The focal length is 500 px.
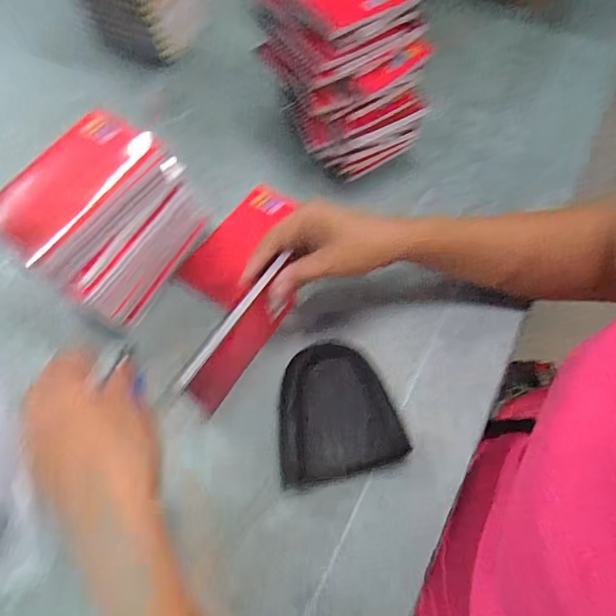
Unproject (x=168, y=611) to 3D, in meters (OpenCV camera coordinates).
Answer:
(-0.071, 0.155, 0.255)

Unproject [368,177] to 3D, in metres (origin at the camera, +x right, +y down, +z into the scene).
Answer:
(0.065, -0.140, 0.531)

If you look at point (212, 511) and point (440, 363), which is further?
point (440, 363)

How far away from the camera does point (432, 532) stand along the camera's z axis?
0.37 m

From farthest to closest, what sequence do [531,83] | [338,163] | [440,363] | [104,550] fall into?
[531,83] → [338,163] → [440,363] → [104,550]

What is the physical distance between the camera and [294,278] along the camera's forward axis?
1.263 feet

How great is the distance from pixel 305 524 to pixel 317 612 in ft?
0.19

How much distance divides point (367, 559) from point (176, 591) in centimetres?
15.6

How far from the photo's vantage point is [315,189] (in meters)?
0.55

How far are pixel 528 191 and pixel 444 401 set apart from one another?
0.25 metres

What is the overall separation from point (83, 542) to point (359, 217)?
30.9cm

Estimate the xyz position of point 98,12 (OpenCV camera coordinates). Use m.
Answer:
(-0.259, -0.366, 0.613)

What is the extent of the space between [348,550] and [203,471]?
0.409 ft

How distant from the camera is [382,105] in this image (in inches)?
18.13

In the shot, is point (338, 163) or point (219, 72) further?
point (219, 72)

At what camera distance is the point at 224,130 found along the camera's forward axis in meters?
0.64

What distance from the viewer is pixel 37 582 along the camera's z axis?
360 millimetres

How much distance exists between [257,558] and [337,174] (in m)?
0.36

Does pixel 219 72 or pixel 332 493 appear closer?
pixel 332 493

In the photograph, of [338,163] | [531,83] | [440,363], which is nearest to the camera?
[440,363]

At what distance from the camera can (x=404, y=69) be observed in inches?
17.51

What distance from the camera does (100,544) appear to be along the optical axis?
0.35 meters

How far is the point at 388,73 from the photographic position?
1.447 feet
